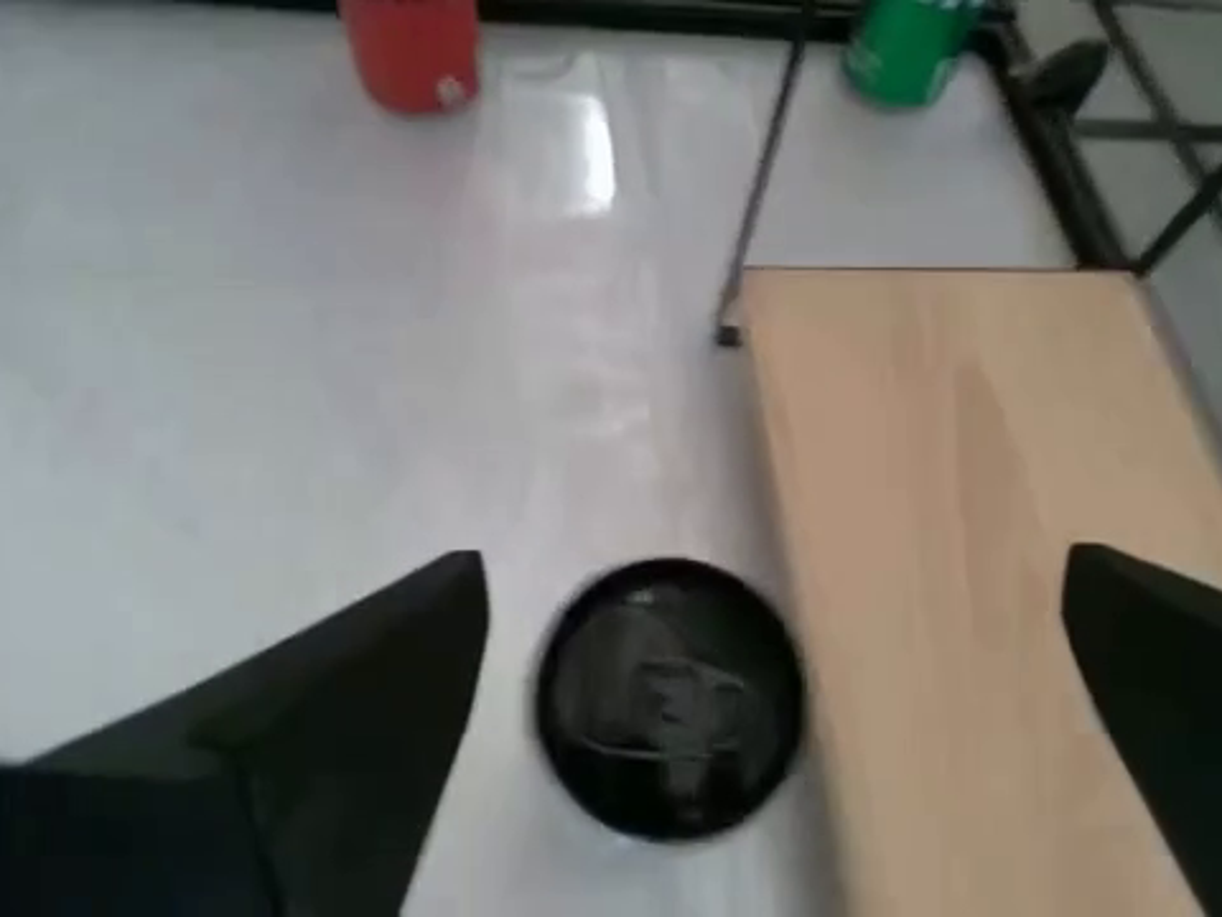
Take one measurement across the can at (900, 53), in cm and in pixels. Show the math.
Real size ≈ 6.5 cm
Edge pixels: (846, 53), (961, 53)
Apparent size = 961 - 846 = 115 px
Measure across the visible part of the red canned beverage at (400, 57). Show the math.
Real size ≈ 5.8 cm
Edge pixels: (355, 57), (474, 57)
Apparent size = 474 - 355 = 119 px
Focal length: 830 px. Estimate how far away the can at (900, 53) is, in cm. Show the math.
Distance from the camera = focal length × real size / apparent size = 830 × 6.5 / 115 = 46.9 cm
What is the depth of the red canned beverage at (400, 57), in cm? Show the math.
Distance from the camera = focal length × real size / apparent size = 830 × 5.8 / 119 = 40.5 cm
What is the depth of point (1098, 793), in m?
0.272
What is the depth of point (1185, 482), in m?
0.340
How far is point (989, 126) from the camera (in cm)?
50.1
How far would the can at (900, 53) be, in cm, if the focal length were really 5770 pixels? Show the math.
Distance from the camera = focal length × real size / apparent size = 5770 × 6.5 / 115 = 326.1 cm
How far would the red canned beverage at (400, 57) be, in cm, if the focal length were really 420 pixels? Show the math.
Distance from the camera = focal length × real size / apparent size = 420 × 5.8 / 119 = 20.5 cm
